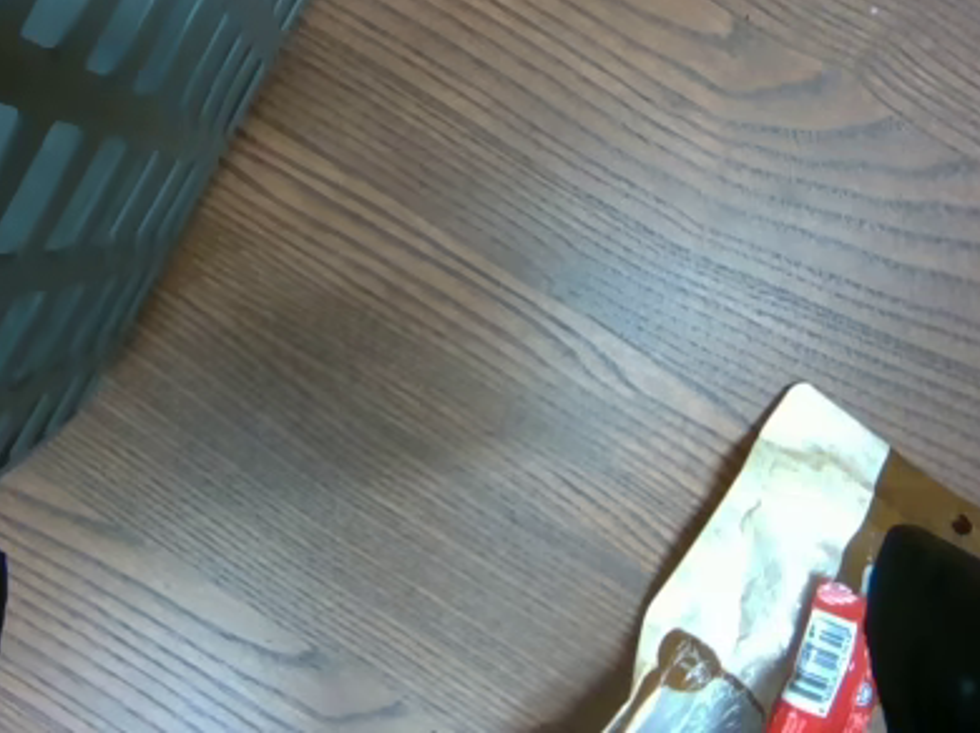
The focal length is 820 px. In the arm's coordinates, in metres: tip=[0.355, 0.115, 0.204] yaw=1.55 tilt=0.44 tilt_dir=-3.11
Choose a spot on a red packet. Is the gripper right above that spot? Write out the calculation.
Red packet: at (830, 694)
Spot straight below the gripper: (432, 364)
Gap right in the picture ≈ 0.136 m
Gap up in the picture ≈ -0.106 m
Picture right, in the arm's axes = (cos(yaw), sin(yaw)) = (cos(1.55), sin(1.55)) = (0.021, 1.000)
Picture up, in the arm's axes = (-sin(yaw), cos(yaw)) = (-1.000, 0.021)
Move = gap right * picture right + gap up * picture up = 0.136 * (0.021, 1.000) + (-0.106) * (-1.000, 0.021) = (0.109, 0.134) m
New position = tip + move = (0.355, 0.115) + (0.109, 0.134) = (0.464, 0.249) m
Distance to move = sqrt(0.109^2 + 0.134^2) = 0.173 m
Lined up (within 0.02 m)? 0.173 >= 0.02, so no
